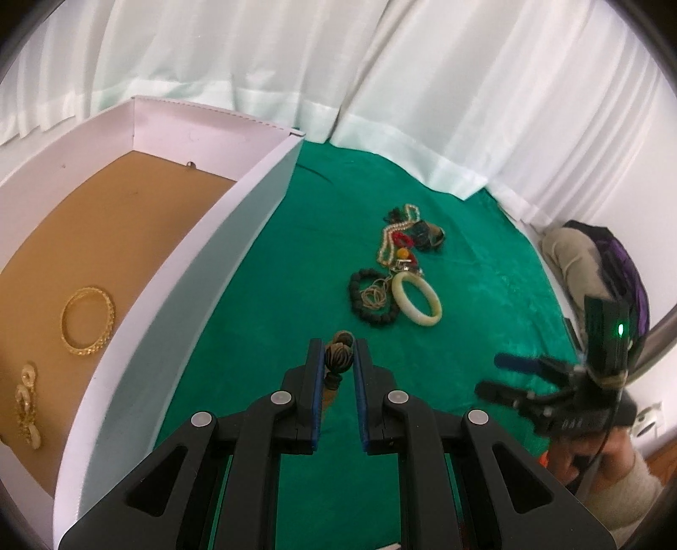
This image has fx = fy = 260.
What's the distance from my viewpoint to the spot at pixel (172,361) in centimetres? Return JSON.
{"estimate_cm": 14.1}
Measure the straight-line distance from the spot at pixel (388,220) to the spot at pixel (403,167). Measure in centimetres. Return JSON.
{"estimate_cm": 26.5}
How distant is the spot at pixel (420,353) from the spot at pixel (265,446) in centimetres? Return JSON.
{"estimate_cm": 24.6}
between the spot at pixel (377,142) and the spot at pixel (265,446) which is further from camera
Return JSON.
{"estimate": "spot at pixel (377,142)"}
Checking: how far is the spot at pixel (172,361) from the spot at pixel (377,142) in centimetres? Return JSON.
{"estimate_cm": 59.5}
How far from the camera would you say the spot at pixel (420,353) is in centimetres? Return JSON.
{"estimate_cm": 27.0}
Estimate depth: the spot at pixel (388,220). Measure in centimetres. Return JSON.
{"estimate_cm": 41.0}
